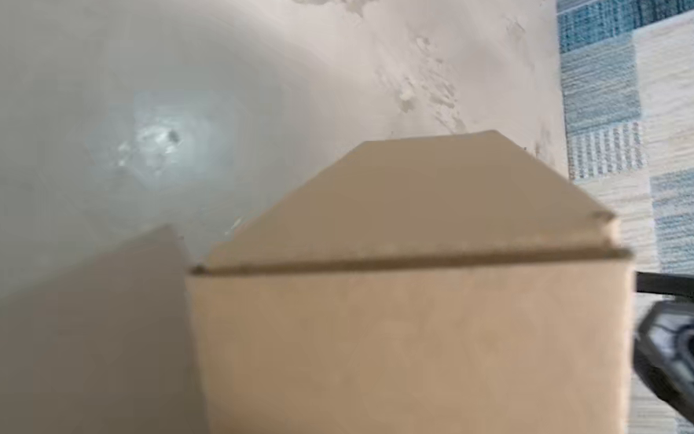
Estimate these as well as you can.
> Would you say pixel <507, 112> or pixel <673, 118> is farther from the camera? Use a full sentence.
Between pixel <507, 112> and pixel <673, 118>, the more distant from the lens is pixel <673, 118>.
> Now find how far pixel <339, 90> is from pixel <364, 319>. Tell me briefly.
The 3D distance between pixel <364, 319> and pixel <339, 90> comes to 26.6 centimeters.
> So how far is pixel <444, 349> from pixel <507, 112>? Use a full sentence.
The actual distance between pixel <444, 349> and pixel <507, 112> is close to 51.6 centimeters.
> Pixel <364, 319> is how far from the camera? Tell me briefly.
The picture puts pixel <364, 319> at a depth of 5.5 centimeters.
> the depth at pixel <365, 48>? Tell me briefly.
The camera sees pixel <365, 48> at a depth of 33.8 centimeters.
> Is pixel <444, 349> nearer the camera than pixel <339, 90> is?
Yes.
